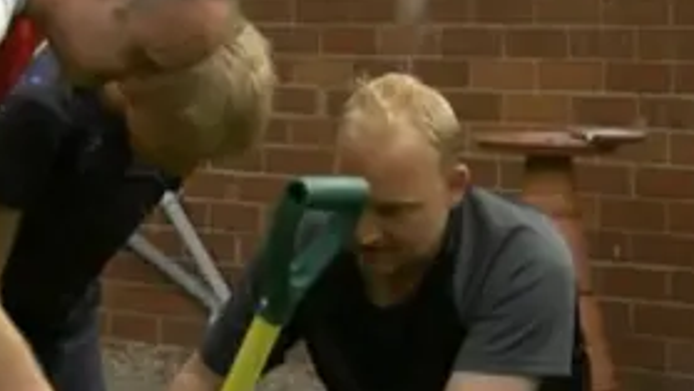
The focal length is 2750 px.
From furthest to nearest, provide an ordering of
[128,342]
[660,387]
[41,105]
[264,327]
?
[128,342] > [660,387] > [41,105] > [264,327]

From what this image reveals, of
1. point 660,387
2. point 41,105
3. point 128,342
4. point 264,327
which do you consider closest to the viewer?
point 264,327

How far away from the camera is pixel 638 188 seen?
7.32 m

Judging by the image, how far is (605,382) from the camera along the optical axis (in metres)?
6.80

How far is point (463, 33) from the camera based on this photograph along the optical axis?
776 centimetres

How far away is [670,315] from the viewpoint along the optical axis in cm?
725

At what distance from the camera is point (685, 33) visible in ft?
23.6

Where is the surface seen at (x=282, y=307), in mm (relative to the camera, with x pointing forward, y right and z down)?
(3097, -73, 126)

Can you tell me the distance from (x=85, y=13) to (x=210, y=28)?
0.15m

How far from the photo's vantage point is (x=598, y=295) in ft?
24.1

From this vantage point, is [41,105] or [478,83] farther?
[478,83]

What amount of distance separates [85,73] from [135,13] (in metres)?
0.13

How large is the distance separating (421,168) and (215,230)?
4.38m

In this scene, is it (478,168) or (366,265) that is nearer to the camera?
(366,265)

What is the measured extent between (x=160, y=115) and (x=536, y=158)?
3.20 metres

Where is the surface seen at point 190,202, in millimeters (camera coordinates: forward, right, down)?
(8605, -489, 24)

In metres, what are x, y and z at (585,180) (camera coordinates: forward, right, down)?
(7.43, 0.64, -0.04)

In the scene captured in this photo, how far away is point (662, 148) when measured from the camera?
726 cm

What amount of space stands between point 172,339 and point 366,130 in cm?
450

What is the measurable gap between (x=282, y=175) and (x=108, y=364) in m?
0.99

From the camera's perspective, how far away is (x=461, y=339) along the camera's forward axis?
434 cm

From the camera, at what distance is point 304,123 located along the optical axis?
8.20m
